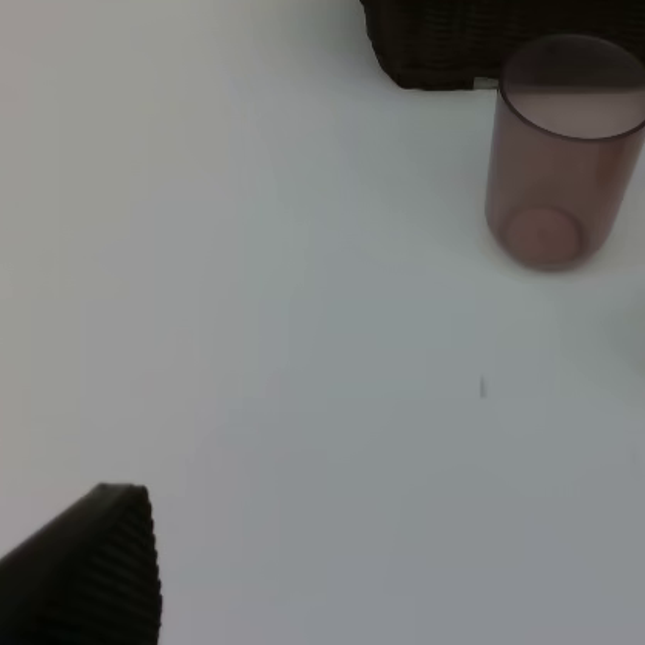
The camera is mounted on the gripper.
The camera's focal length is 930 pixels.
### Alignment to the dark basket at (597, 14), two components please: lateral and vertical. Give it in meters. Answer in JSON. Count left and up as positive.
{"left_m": -0.082, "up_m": 0.012}

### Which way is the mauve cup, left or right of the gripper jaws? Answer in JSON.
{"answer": "right"}

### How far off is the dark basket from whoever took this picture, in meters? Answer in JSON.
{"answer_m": 0.475}

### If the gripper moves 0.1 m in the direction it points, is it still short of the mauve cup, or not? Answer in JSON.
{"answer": true}

